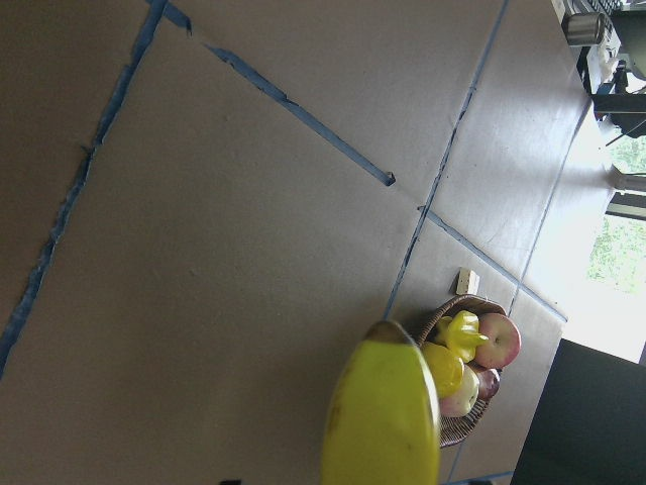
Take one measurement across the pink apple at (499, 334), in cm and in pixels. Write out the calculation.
Actual size ≈ 8.0 cm
Endpoints: (496, 368), (501, 314)
Size in pixels = √((501 - 496)² + (368 - 314)²) = 54 px
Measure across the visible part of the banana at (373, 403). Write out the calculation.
Actual size ≈ 3.0 cm
Endpoints: (331, 403), (437, 403)
Size in pixels = 437 - 331 = 106 px
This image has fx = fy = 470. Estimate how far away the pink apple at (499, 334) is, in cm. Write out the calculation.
Depth = focal length · actual size / size in pixels = 470 · 8.0 / 54 = 69.6 cm
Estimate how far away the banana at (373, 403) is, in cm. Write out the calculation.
Depth = focal length · actual size / size in pixels = 470 · 3.0 / 106 = 13.3 cm
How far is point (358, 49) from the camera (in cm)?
45.2
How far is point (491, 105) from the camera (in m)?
0.661
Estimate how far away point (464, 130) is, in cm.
62.6
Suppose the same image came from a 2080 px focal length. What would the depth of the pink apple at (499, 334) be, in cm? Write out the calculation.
Depth = focal length · actual size / size in pixels = 2080 · 8.0 / 54 = 308.1 cm
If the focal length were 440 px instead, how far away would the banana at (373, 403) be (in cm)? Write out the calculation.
Depth = focal length · actual size / size in pixels = 440 · 3.0 / 106 = 12.5 cm
